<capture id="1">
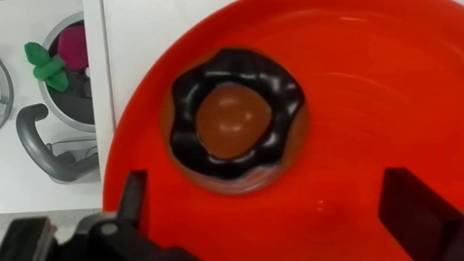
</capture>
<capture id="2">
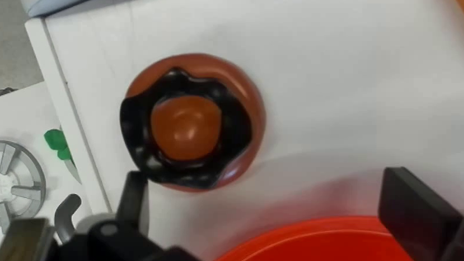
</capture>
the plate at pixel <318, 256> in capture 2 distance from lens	19.3 cm.
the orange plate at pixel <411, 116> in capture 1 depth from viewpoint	17.8 cm.
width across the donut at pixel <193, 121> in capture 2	6.0 cm.
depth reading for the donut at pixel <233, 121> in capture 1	16.7 cm.
